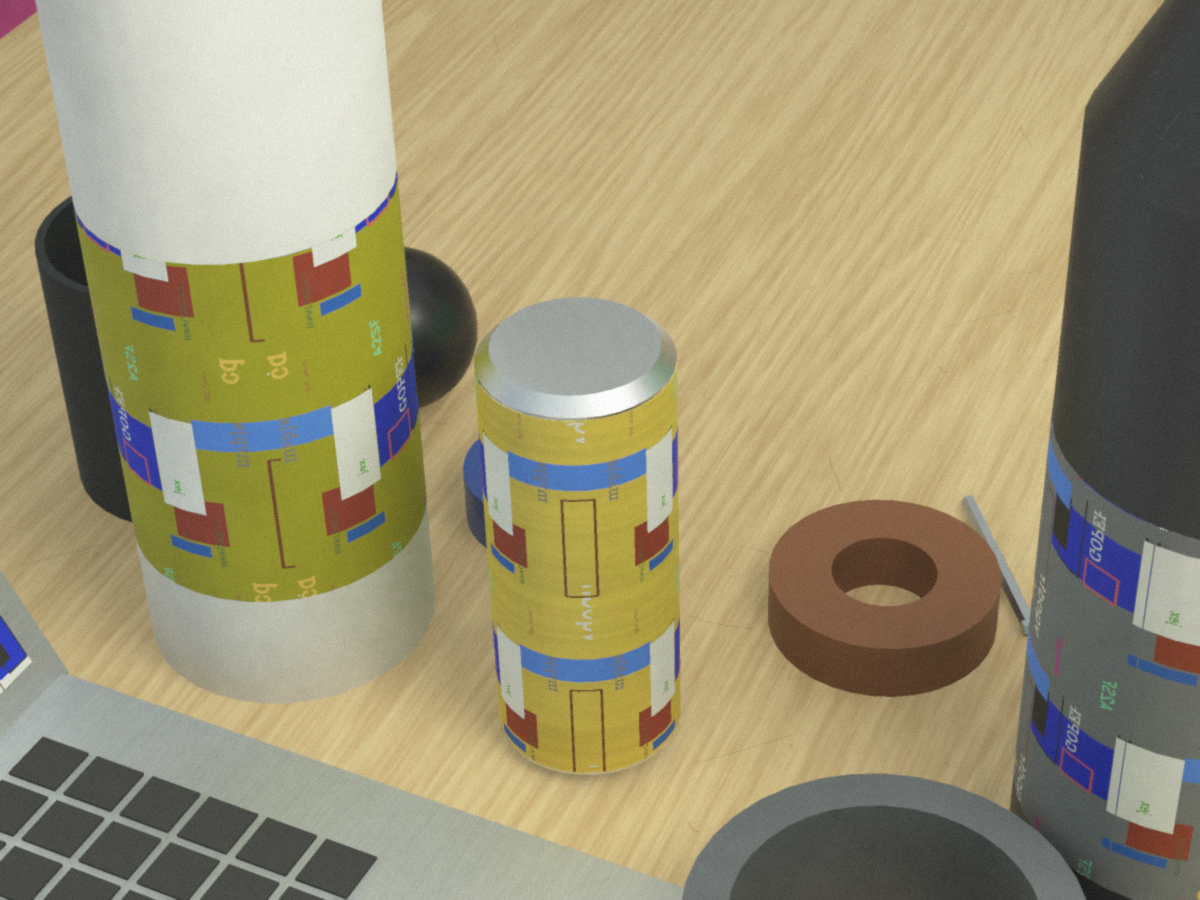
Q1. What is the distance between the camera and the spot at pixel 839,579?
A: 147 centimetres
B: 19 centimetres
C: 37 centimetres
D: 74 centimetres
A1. D

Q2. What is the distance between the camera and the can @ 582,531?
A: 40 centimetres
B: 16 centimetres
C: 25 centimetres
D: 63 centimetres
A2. D

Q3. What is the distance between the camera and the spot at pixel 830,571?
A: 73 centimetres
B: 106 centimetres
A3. A

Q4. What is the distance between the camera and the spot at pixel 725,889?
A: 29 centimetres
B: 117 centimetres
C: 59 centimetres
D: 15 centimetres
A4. C

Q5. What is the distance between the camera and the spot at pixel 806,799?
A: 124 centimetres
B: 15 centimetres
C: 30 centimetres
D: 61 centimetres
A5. D

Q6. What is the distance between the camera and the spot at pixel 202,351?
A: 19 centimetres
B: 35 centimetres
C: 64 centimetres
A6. C

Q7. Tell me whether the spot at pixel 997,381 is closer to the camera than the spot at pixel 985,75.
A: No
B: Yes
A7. B

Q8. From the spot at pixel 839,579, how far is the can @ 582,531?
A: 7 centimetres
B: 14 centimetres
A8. B

